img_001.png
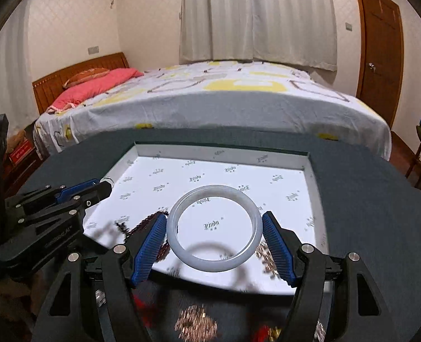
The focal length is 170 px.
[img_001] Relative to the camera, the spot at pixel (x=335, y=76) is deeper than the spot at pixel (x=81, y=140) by 623 mm.
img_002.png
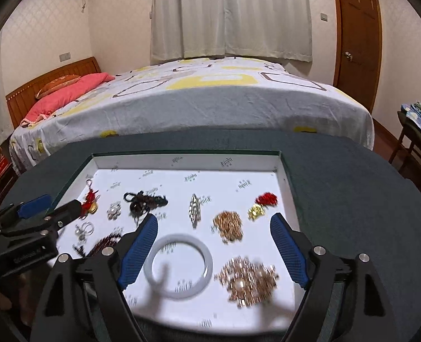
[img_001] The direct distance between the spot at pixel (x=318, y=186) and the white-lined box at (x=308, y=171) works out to 44 mm.
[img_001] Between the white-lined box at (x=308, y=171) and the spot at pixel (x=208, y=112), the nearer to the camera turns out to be the white-lined box at (x=308, y=171).
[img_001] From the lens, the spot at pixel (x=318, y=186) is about 195 mm away.
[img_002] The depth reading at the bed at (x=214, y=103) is 401 mm.
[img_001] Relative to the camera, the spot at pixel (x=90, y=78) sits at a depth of 1011 mm.
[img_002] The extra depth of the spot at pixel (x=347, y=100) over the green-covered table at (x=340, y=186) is 134 mm.
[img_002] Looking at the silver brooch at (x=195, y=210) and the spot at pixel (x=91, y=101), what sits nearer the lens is the silver brooch at (x=195, y=210).
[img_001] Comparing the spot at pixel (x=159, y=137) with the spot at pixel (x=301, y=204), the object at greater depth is the spot at pixel (x=159, y=137).
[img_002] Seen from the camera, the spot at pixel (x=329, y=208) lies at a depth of 188 mm.
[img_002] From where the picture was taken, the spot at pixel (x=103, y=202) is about 221 mm away.
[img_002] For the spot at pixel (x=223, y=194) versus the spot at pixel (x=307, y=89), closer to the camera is the spot at pixel (x=223, y=194).
